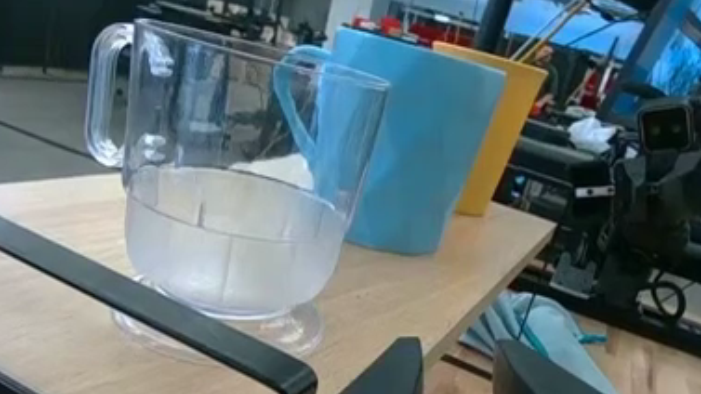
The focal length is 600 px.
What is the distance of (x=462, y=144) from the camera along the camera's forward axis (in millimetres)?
299

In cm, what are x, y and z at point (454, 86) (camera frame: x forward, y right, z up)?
(28.3, 4.9, 5.1)

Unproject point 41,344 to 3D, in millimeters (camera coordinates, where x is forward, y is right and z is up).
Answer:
(166, -83, -40)

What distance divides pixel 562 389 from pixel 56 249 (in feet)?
0.387

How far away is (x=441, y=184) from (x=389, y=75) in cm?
6.2

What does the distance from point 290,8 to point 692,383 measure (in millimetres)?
4148

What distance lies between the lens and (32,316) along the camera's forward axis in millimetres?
178

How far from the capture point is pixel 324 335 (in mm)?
208

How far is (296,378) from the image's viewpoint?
0.380 ft

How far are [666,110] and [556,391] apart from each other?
533 millimetres

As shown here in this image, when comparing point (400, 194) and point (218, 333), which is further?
point (400, 194)

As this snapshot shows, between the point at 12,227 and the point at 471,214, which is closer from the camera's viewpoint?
the point at 12,227

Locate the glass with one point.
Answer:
(216, 188)

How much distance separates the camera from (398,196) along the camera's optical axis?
30.4cm

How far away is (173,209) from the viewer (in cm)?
19.7

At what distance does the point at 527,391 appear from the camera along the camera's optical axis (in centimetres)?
7.9

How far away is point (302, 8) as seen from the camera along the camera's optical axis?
4409 millimetres

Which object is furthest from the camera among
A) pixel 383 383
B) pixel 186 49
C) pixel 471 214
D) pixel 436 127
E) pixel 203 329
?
pixel 471 214
